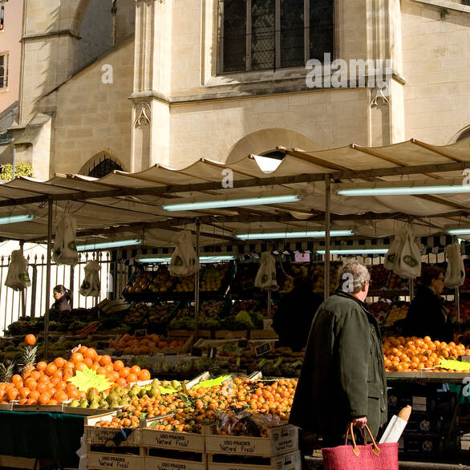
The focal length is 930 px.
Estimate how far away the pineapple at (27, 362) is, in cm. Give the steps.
Endpoints: (28, 345), (25, 374)
Real size ≈ 32.0 cm
Size in pixels = √((28 - 25)² + (374 - 345)²) = 29 px
Distance = focal length × real size / size in pixels = 930 × 32.0 / 29 = 1026.2 cm
